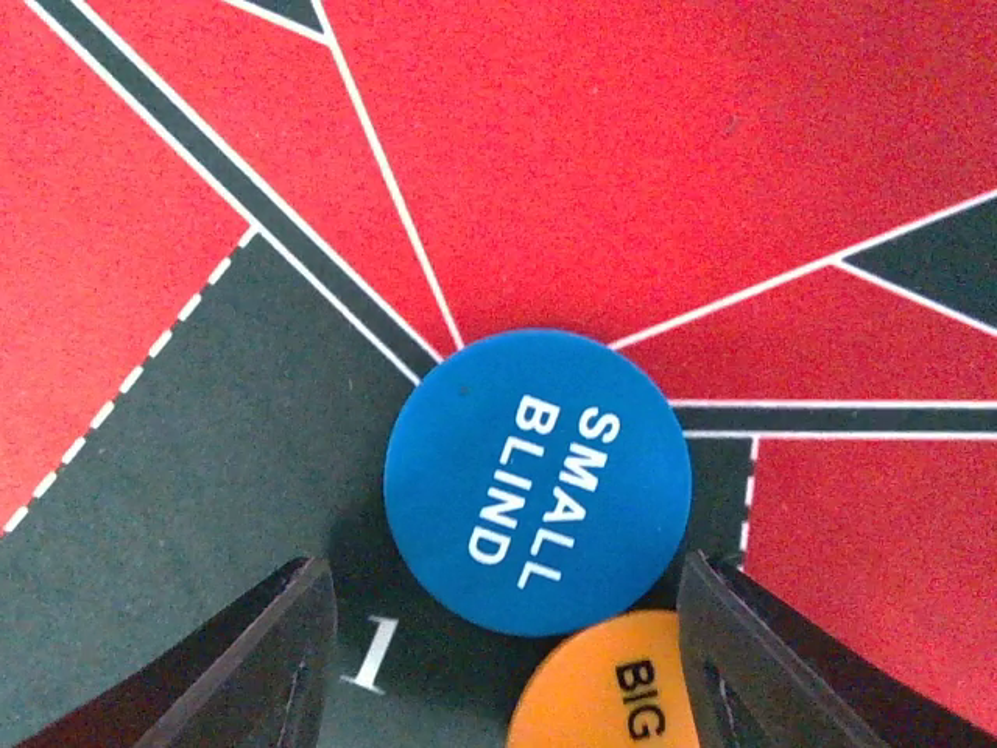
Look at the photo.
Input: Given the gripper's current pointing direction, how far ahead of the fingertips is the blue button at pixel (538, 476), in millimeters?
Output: 7mm ahead.
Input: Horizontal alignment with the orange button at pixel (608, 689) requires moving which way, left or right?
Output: Looks like right.
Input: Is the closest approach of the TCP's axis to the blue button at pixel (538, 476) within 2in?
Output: Yes
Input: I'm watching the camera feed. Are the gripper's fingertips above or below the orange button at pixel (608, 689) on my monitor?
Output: The gripper's fingertips appear above the orange button at pixel (608, 689) in the image.
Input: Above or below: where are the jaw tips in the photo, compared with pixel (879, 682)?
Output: The jaw tips appear above pixel (879, 682) in the photo.
